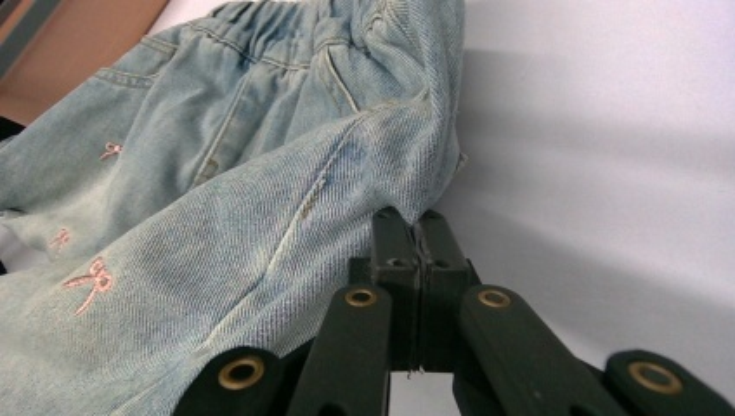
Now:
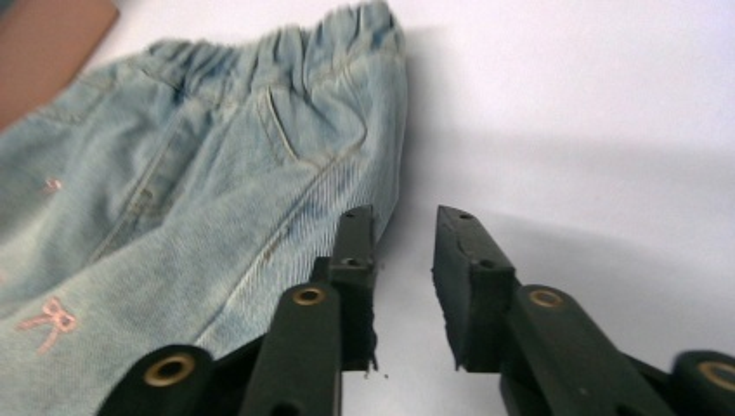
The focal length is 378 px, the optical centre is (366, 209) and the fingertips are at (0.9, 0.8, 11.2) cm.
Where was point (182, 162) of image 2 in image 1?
[248, 131]
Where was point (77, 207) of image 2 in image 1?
[149, 174]
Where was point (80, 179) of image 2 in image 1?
[149, 146]
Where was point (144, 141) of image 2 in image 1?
[211, 109]
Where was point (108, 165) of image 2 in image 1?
[178, 134]
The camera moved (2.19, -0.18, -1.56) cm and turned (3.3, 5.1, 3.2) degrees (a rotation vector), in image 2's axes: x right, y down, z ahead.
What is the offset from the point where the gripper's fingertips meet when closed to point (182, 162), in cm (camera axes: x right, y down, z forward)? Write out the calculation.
In image 1: (248, 131)
Lens distortion: small
Corrected for the turn = (248, 131) rotated by (-3.3, -5.1, -3.2) degrees = (208, 159)
Disparity in x = 208 - 182 = 26 px
Pixels from centre = 208 - 366 = -158 px
Depth = (focal length · move right - pixels from centre · move ahead) / disparity = (378 · 2.19 - (-158) · (-1.56)) / 26 = (827.82 - 246.48) / 26 = 581.34 / 26 = 22.4 cm
Right of the camera = (x - centre x) · depth / focal length = (182 - 366) · 22.4 / 378 = -10.9 cm
Down from the camera = (y - centre y) · depth / focal length = (162 - 209) · 22.4 / 378 = -2.8 cm
Offset = (right, down, depth) - fingertips = (-10.9, -2.8, 22.4) - (0.9, 0.8, 11.2) = (-11.8, -3.6, 11.2) cm
Would closing now pinch that exact spot? no
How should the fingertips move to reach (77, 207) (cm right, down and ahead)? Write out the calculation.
In image 1: (149, 174)
Lens distortion: small, but the shift is too small to rely on once the turn is undone
Estimated depth ≈ 22.3 cm
Right of the camera ≈ -17.3 cm
Down from the camera ≈ -0.1 cm
Offset = (right, down, depth) - fingertips = (-17.3, -0.1, 22.3) - (0.9, 0.8, 11.2) = (-18.2, -0.9, 11.1) cm
Would closing now pinch that exact spot? no
